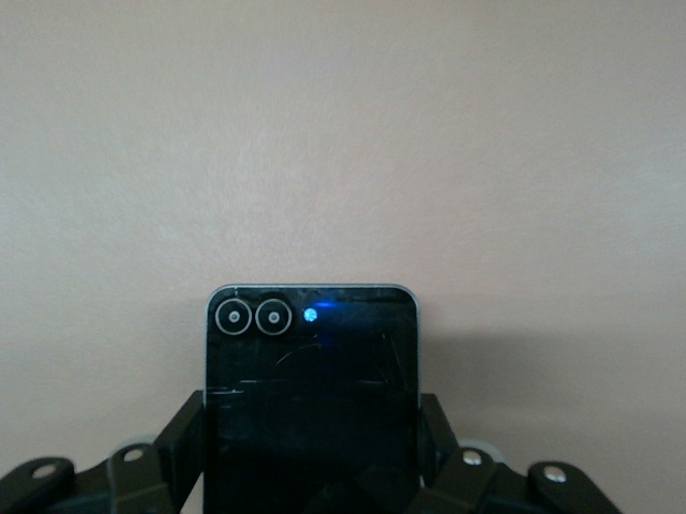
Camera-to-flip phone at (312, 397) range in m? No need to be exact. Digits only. 0.14
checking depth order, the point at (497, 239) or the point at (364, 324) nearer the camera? point at (364, 324)
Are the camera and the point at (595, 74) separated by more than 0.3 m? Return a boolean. False
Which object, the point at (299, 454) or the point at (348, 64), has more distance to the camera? point at (348, 64)
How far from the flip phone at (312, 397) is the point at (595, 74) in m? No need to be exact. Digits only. 0.19
